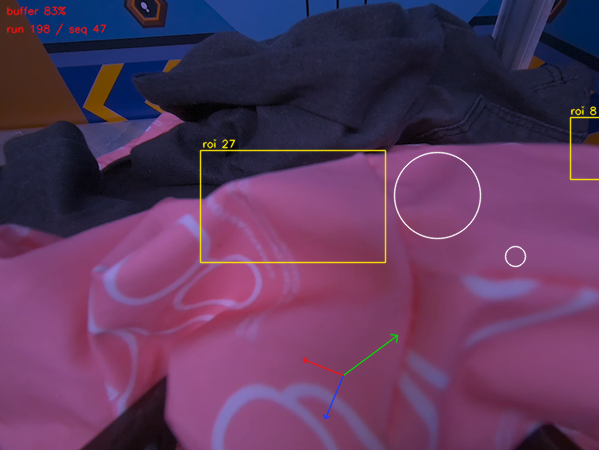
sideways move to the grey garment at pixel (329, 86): right by 0.002 m
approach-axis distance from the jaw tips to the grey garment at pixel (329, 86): 0.107 m
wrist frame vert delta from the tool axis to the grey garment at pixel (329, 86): up by 0.075 m
